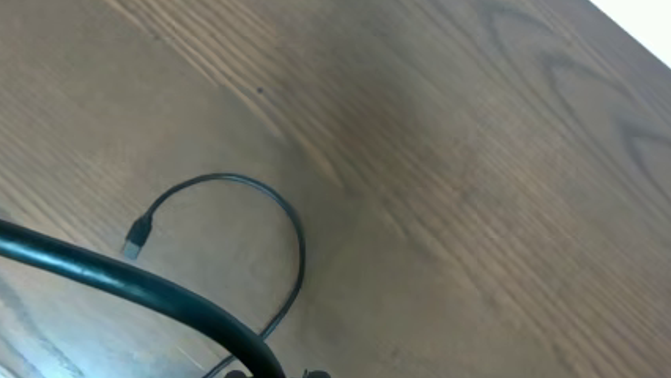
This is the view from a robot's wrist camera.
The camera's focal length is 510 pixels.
Guess how far the surface at x=200, y=156 is from the lens. Give it in meters.
0.424 m
What's the distance from my viewpoint to the surface at x=172, y=214, in meters?
0.405 m
Which has more distance from the camera: the surface at x=591, y=265 or the surface at x=107, y=73?
the surface at x=591, y=265
